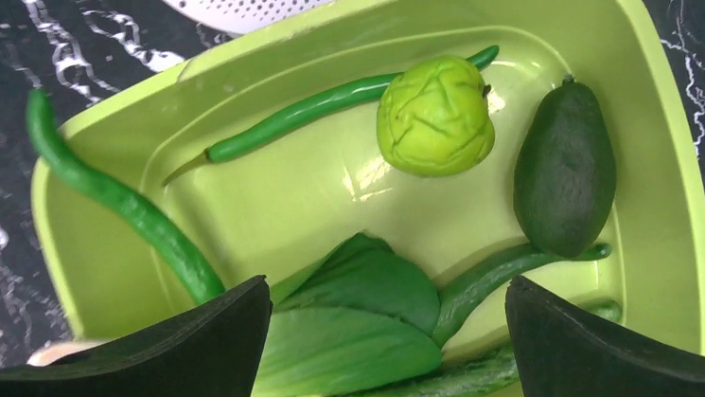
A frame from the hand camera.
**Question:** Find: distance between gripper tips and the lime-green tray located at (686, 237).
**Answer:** About 0.16 m

